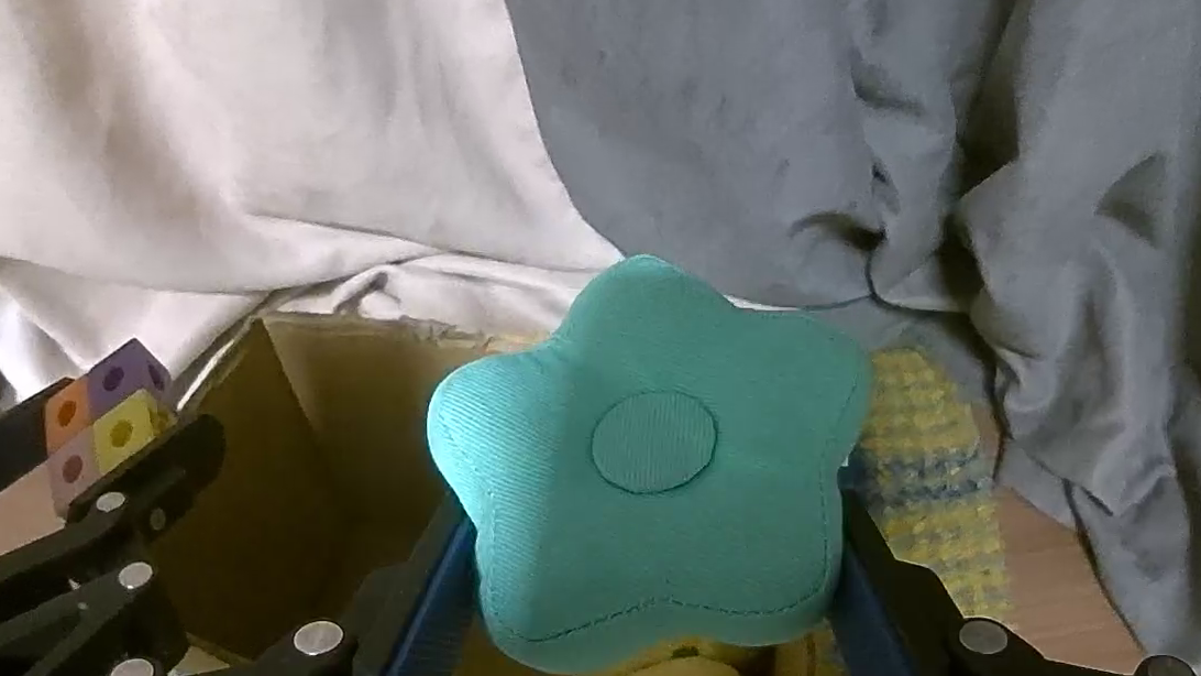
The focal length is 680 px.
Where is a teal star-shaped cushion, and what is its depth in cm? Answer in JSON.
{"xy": [640, 469], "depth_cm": 10.4}
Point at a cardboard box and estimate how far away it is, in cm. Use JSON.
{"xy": [329, 484], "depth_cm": 32.1}
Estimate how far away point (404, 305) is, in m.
0.432
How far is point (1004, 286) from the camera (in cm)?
28.1
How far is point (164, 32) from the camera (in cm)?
28.0
